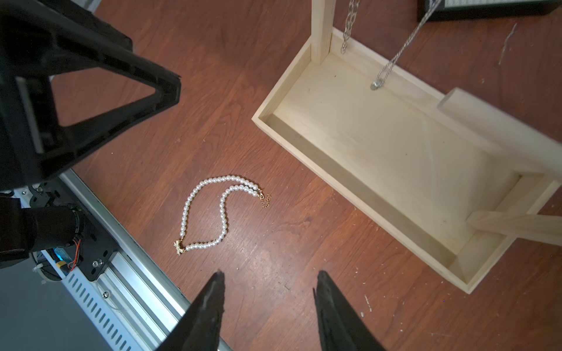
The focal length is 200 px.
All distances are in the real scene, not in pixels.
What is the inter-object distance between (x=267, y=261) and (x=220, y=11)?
370mm

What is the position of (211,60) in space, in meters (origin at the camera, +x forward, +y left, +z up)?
(0.316, 0.095, 0.167)

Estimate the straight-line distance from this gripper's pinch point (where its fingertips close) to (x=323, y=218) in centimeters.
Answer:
18.9

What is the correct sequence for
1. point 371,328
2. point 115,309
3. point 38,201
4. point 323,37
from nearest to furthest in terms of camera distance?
point 323,37 < point 371,328 < point 115,309 < point 38,201

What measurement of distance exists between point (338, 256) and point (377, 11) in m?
0.32

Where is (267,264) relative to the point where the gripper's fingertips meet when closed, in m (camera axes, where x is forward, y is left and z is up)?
(0.184, 0.006, -0.071)

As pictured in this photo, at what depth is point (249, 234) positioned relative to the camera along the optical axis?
286mm

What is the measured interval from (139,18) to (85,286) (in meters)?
0.44

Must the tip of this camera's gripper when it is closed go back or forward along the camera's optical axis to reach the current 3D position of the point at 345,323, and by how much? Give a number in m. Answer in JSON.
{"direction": "back", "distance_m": 0.032}

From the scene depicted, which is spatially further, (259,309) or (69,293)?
(69,293)

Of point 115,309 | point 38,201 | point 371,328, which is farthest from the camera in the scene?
point 38,201

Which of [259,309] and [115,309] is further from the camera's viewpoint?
[115,309]

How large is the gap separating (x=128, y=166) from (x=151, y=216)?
89mm

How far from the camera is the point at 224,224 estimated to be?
29.0cm

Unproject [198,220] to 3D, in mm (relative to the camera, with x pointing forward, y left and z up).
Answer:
(301, 111, -68)

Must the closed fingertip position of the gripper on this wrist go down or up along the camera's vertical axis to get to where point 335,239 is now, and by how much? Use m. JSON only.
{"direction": "down", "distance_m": 0.033}

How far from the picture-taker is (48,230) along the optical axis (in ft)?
0.95

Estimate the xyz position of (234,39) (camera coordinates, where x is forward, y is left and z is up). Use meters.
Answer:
(0.311, 0.057, 0.195)

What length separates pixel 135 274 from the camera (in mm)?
315

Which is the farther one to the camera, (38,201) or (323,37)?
(38,201)

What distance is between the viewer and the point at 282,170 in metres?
0.28

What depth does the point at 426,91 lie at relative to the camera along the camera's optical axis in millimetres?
223

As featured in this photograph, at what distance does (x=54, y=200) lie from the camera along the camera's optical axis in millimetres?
345

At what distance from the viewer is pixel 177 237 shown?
306mm

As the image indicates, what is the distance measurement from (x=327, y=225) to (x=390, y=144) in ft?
0.43

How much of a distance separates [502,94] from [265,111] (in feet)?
0.96

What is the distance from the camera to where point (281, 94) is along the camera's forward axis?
0.902 ft
